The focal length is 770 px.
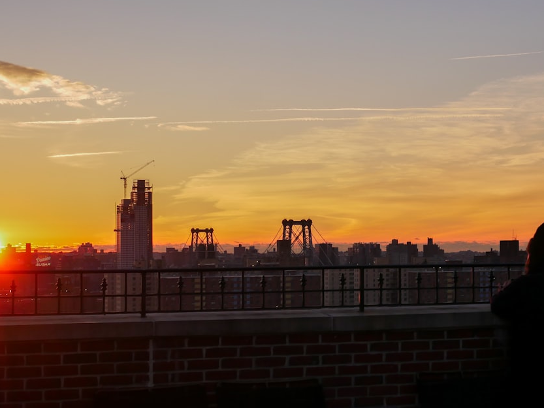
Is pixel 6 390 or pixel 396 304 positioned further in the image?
pixel 396 304

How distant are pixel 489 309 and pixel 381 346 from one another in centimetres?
116

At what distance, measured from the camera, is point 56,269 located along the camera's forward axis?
6.93m

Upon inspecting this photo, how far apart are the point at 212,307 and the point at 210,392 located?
1.37 meters

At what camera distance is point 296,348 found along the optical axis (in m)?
6.57

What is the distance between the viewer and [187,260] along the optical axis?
1102 inches

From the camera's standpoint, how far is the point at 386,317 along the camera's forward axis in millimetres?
6699

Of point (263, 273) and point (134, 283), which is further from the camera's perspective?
point (134, 283)

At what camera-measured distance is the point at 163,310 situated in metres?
7.36

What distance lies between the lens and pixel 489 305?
7.50m

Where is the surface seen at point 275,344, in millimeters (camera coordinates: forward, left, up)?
(6534, -34, -1196)

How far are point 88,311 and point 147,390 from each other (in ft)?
5.56

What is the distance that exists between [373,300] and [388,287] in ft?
2.74

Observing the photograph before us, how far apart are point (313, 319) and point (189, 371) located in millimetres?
1132

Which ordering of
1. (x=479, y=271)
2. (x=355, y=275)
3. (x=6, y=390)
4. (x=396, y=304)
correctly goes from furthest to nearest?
1. (x=355, y=275)
2. (x=479, y=271)
3. (x=396, y=304)
4. (x=6, y=390)

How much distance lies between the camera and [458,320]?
22.5 ft

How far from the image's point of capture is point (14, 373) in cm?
612

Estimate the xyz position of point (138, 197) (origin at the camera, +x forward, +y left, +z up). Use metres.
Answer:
(62.32, 10.79, 0.53)

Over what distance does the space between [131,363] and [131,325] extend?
1.03ft

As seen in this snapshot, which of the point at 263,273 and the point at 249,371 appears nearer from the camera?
the point at 249,371

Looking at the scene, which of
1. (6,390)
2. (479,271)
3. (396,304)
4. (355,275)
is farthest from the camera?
(355,275)

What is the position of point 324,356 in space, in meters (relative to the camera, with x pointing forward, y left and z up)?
(6.62, -0.45, -1.32)

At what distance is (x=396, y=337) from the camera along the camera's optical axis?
267 inches
